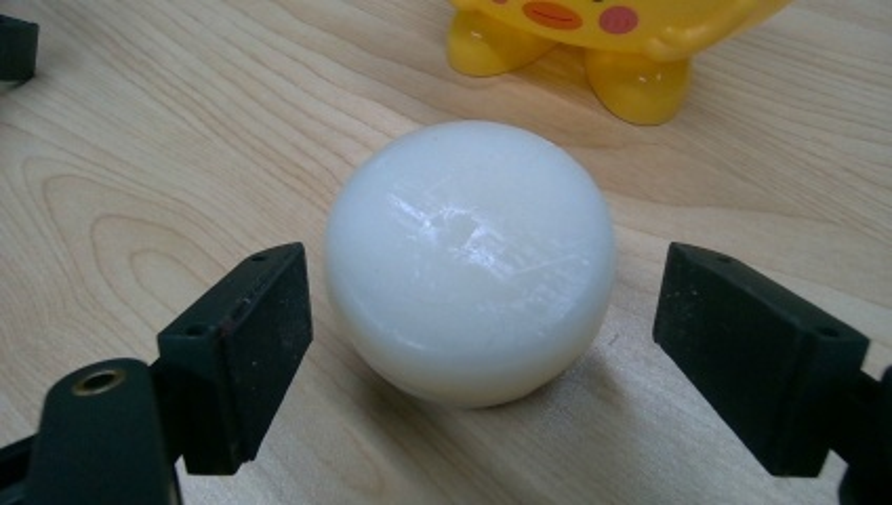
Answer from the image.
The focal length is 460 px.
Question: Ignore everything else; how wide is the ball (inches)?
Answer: 2.4 inches

